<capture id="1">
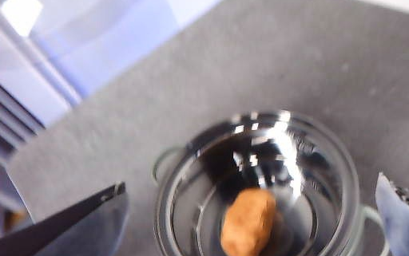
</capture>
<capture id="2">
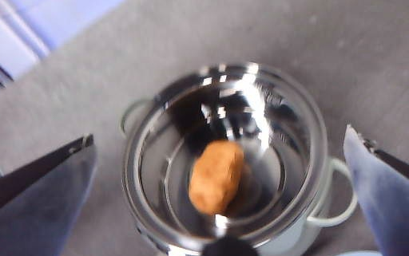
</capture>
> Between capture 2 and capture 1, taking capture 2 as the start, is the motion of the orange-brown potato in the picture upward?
no
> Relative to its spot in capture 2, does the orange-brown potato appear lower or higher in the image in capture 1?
lower
